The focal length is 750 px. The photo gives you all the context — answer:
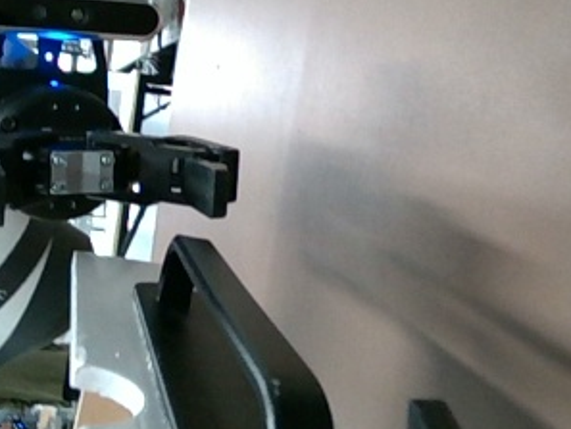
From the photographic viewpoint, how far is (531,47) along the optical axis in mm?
332

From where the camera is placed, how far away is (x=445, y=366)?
380 millimetres

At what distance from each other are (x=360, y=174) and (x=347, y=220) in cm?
3.5

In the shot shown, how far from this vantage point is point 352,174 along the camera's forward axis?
0.518 meters

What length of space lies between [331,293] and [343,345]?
0.042 meters

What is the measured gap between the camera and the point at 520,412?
320mm

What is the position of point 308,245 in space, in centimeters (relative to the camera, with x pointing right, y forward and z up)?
(1.7, 58.7, -2.3)

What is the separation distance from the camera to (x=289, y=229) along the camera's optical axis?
0.638 meters

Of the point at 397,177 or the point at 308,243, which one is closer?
the point at 397,177

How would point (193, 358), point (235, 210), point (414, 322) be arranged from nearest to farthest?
point (193, 358), point (414, 322), point (235, 210)

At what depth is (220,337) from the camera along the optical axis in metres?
0.259

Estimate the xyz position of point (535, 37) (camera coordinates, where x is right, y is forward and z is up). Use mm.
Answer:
(110, 329, 78)

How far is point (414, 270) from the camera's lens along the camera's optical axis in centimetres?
41.9

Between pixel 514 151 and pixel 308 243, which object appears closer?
pixel 514 151

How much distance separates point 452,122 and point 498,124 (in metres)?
0.044

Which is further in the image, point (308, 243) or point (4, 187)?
point (308, 243)

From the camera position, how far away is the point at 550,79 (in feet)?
1.038

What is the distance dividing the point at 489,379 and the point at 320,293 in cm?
22.2

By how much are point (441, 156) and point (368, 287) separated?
4.38 inches

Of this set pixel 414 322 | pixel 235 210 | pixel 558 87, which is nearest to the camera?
pixel 558 87

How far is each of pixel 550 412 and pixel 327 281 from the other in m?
0.254

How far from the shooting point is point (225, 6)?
3.260 feet

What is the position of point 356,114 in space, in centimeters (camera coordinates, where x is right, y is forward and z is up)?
(4.9, 52.0, 7.0)
